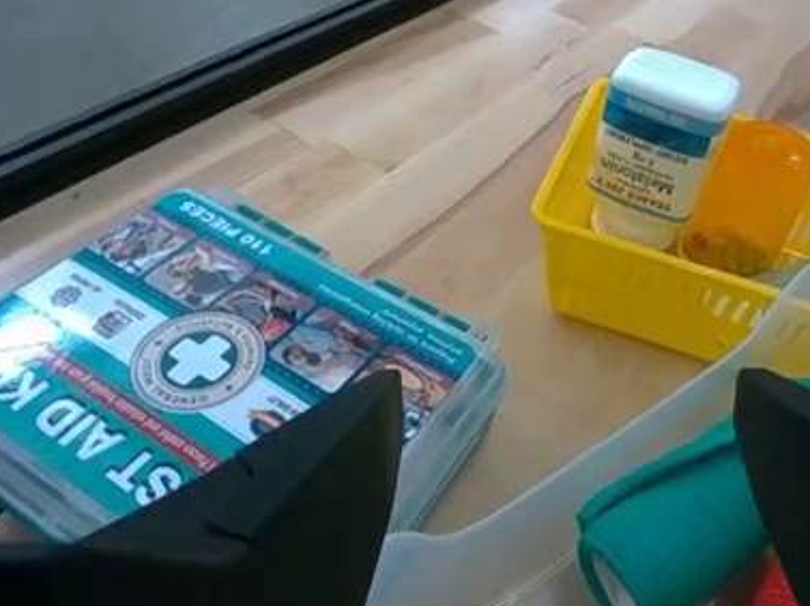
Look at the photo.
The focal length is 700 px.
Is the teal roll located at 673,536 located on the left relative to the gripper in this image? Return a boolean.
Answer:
False
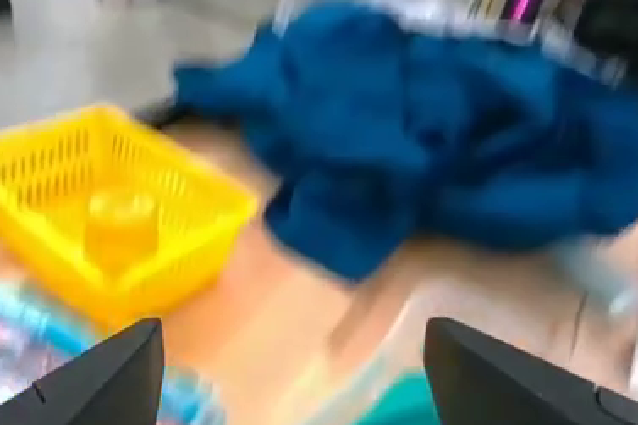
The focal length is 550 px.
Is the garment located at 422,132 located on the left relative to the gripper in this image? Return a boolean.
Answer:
False
